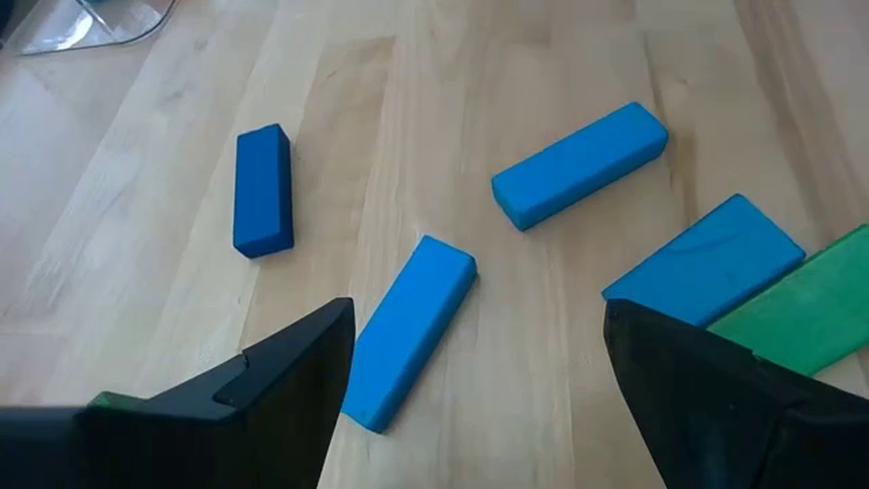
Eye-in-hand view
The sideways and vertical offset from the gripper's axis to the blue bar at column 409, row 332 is 2.1 centimetres left and 3.1 centimetres down.
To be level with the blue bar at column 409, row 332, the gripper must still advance 5.0 centimetres.
